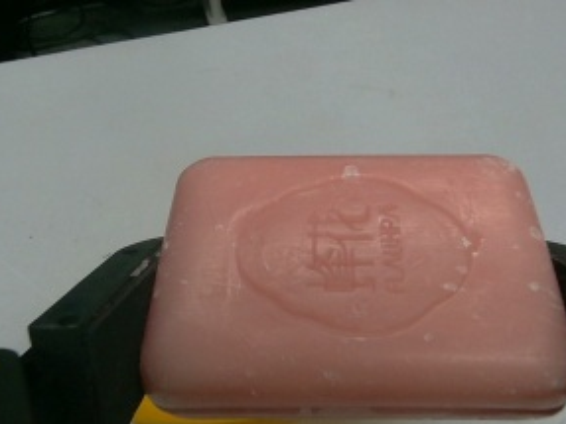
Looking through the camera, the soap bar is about 7.5 cm away.
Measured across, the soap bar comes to 4.9 cm.
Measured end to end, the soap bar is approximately 7.2 cm.
